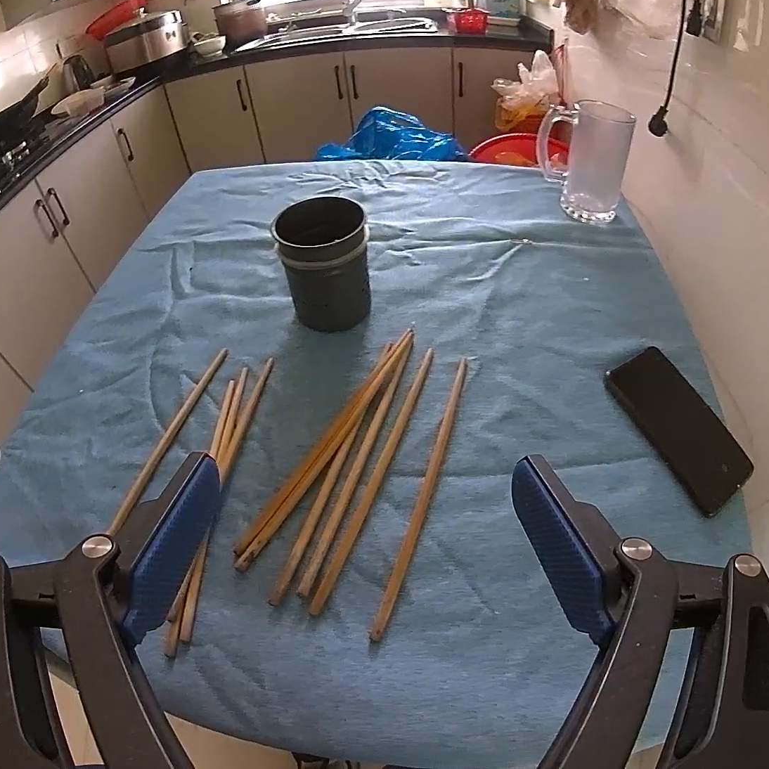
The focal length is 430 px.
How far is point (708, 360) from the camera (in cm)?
49.1
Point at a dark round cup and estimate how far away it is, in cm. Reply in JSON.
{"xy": [328, 270], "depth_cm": 34.9}
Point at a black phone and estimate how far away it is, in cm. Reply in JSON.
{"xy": [680, 429], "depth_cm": 29.1}
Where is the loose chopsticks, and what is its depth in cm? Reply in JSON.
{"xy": [355, 475], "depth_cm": 30.3}
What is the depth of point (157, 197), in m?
1.462
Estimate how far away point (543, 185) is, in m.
0.569
